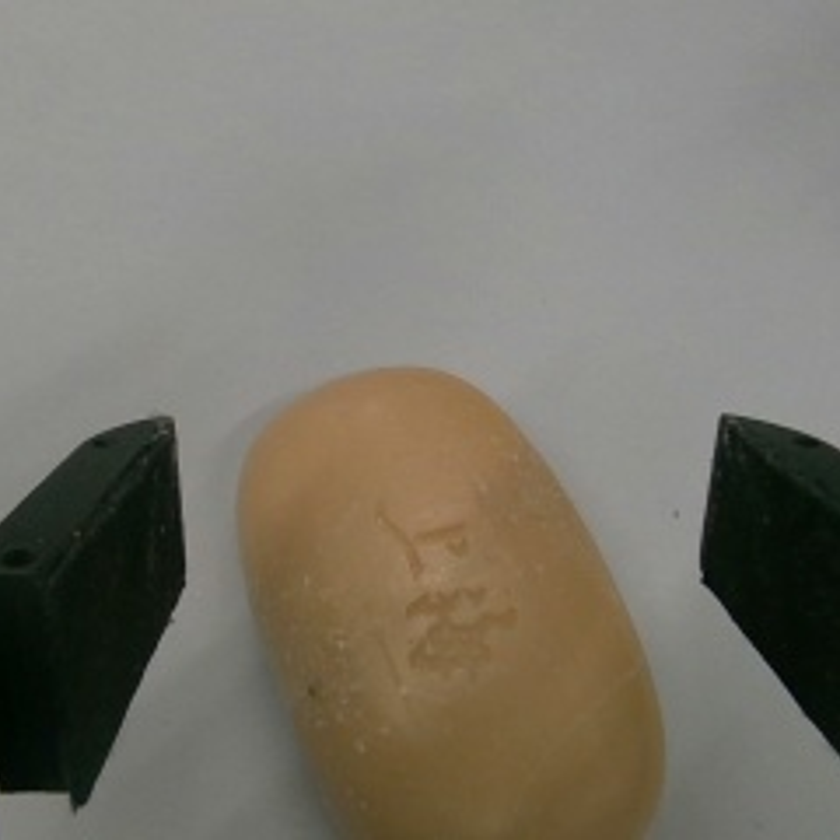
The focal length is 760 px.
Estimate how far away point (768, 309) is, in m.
0.174
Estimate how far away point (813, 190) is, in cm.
19.1
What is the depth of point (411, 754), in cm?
10.8
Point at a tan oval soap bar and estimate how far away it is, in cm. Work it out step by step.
Pixel: (449, 631)
Endpoints: (283, 680), (603, 567)
Apparent size = √((603 − 283)² + (680 − 567)²) = 339 px
Physical size ≈ 5.4 cm
Depth = focal length × physical size / apparent size = 760 × 5.4 / 339 = 12.1 cm
